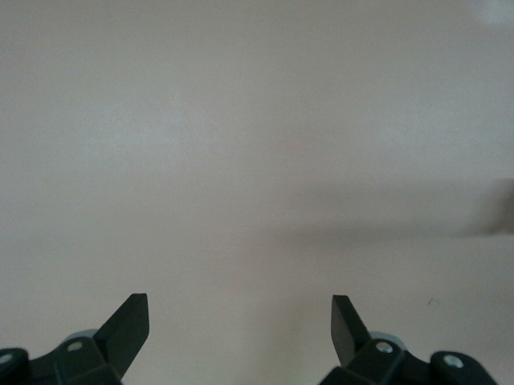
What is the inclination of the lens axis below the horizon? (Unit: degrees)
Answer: 84
